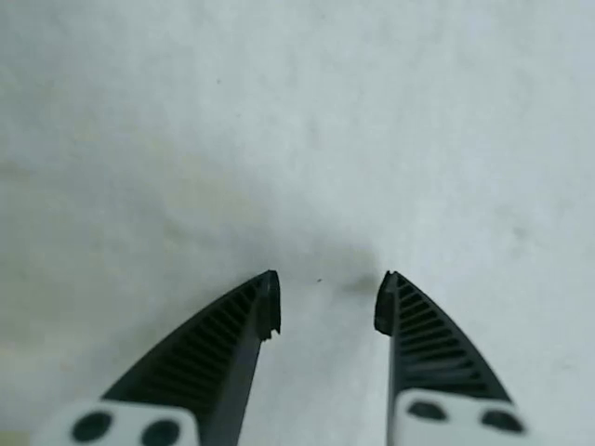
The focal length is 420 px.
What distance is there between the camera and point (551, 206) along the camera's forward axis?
0.164 metres

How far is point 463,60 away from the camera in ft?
0.473

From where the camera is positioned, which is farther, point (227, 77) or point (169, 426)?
point (227, 77)

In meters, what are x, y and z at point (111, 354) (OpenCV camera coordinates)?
(-0.063, 0.042, 0.136)

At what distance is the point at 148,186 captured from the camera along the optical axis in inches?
4.99

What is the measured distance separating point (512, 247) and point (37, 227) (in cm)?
16.4

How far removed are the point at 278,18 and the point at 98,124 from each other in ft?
0.200

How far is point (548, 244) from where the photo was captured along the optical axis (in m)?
0.167

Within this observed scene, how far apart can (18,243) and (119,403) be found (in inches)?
2.79

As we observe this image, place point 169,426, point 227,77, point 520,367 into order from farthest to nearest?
point 520,367 > point 227,77 > point 169,426

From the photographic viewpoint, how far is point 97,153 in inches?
4.81

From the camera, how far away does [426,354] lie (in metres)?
0.094

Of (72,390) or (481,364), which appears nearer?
(481,364)

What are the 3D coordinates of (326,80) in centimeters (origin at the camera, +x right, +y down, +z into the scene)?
(0.6, -4.5, 13.3)

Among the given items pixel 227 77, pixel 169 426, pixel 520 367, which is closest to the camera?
pixel 169 426

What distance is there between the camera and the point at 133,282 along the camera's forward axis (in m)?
0.132

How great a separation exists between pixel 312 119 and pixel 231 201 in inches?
1.45

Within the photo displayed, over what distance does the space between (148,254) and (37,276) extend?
0.032 meters

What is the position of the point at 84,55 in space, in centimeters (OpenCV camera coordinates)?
(-6.2, -4.7, 11.7)

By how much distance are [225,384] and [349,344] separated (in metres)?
0.075

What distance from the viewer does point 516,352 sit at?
0.174m

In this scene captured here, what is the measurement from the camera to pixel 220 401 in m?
0.085
